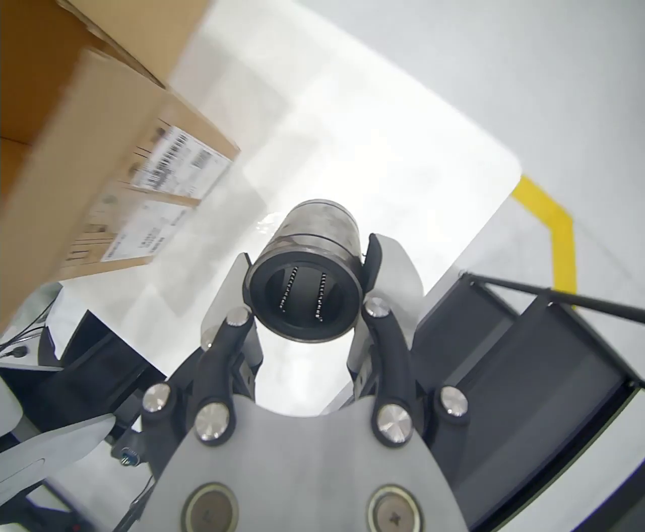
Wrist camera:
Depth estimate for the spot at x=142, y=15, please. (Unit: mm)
173 mm
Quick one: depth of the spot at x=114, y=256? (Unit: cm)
28.9 cm
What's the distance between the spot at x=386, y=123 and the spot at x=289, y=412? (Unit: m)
0.459 m
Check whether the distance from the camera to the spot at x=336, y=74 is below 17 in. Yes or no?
Yes
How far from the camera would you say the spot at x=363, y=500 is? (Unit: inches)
1.8 in
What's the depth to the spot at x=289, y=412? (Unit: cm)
37.7 cm
